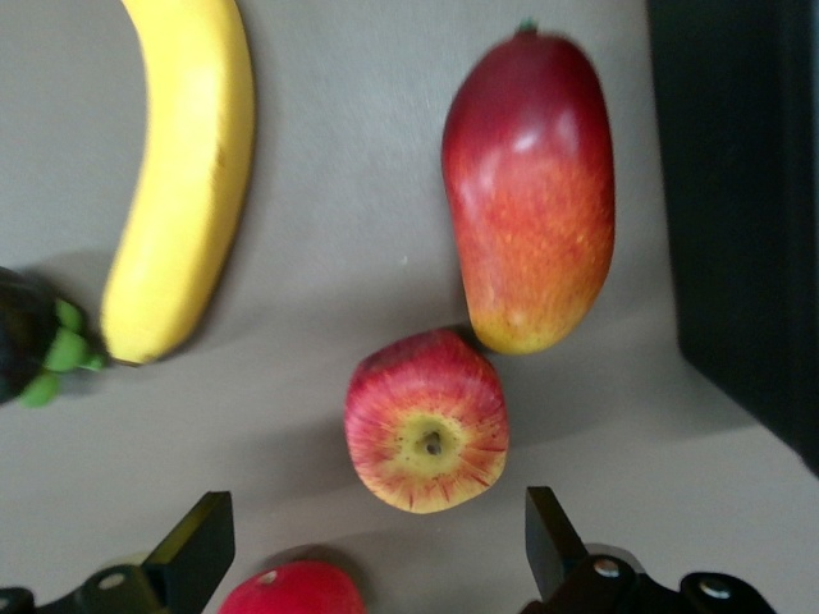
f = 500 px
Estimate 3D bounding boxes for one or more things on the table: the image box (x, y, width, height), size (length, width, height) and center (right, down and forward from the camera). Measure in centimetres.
red apple: [441, 24, 173, 330]; [11.3, 5.6, 5.6]; [4.4, -4.2, 19.4] cm
red apple: [344, 329, 164, 184]; [5.9, 5.9, 6.1]; [0.7, 4.1, 21.0] cm

